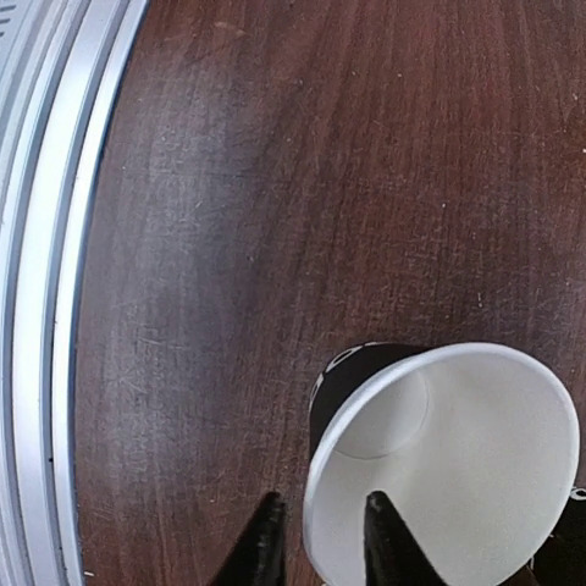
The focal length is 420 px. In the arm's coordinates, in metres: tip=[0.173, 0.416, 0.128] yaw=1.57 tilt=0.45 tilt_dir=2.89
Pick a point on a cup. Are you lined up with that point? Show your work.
Cup: pixel (463, 430)
Where the gripper would land: (297, 402)
Error right in the image ≈ 0.065 m
Error up in the image ≈ -0.003 m
Image right, in the arm's axes = (cos(yaw), sin(yaw)) = (cos(1.57), sin(1.57)) = (0.001, 1.000)
Image up, in the arm's axes = (-sin(yaw), cos(yaw)) = (-1.000, 0.001)
Move = error right × image right + error up × image up = 0.065 × (0.001, 1.000) + (-0.003) × (-1.000, 0.001) = (0.003, 0.065) m
Target = tip + move = (0.173, 0.416) + (0.003, 0.065) = (0.176, 0.481) m
Length of the move = √(0.003² + 0.065²) = 0.065 m
Lined up (within 0.02 m)? 0.065 ≥ 0.02, so no
